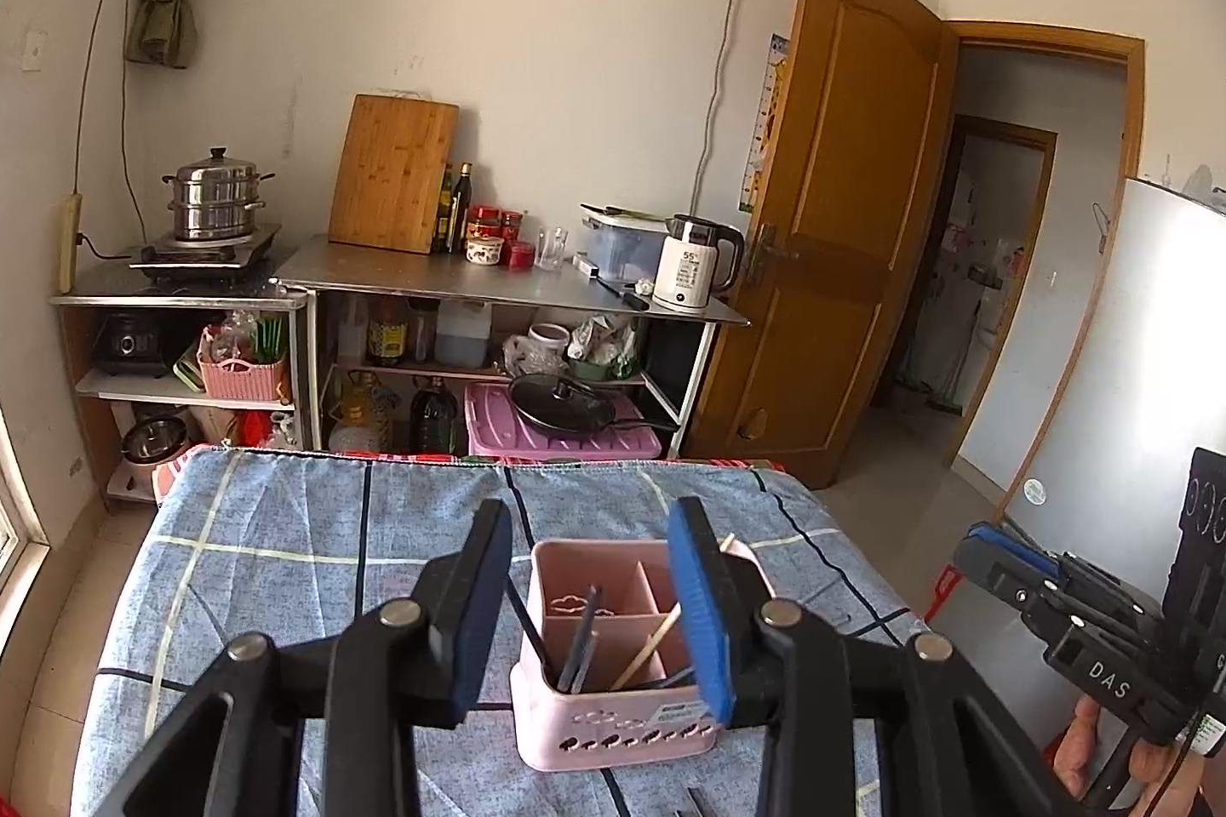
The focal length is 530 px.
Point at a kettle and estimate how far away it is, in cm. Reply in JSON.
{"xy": [686, 287], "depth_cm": 131.5}
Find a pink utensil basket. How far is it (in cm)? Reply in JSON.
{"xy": [601, 728], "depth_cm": 27.1}
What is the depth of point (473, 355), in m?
1.548
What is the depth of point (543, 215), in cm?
157.4
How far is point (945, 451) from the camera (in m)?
2.716
